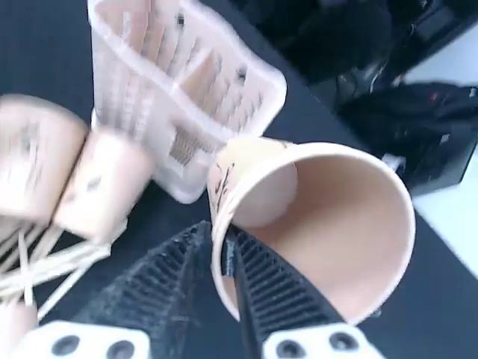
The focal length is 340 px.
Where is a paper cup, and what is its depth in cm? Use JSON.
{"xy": [113, 170], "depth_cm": 27.7}
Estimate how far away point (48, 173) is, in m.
0.272
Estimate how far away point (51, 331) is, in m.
0.075
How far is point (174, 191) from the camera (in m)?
0.372
